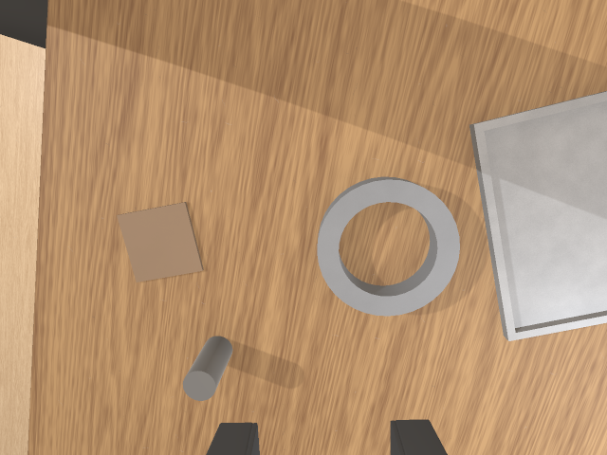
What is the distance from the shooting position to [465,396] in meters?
0.364

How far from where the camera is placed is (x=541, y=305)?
0.339 meters

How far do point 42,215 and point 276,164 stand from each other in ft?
0.686

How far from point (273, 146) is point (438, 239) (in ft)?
0.488

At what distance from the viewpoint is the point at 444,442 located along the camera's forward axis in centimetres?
37.5

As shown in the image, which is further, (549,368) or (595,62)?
(549,368)

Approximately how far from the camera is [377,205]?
1.088 ft

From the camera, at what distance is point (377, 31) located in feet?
0.997

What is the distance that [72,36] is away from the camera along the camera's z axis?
0.317m

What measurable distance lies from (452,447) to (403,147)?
28.0cm

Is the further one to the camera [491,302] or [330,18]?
[491,302]

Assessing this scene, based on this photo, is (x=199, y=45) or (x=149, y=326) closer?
(x=199, y=45)

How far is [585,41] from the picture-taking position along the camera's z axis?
0.297 metres

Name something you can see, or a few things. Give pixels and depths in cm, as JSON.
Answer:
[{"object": "tray", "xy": [546, 214], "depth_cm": 32.2}, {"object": "tile", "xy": [160, 242], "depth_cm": 34.6}, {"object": "cylinder", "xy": [208, 369], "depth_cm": 31.5}]

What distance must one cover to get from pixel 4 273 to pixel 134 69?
1309 millimetres

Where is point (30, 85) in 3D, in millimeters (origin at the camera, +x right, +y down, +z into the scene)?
(-786, -409, 1167)

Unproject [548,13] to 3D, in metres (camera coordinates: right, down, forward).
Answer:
(0.178, -0.156, 0.295)

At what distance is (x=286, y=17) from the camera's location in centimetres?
30.5
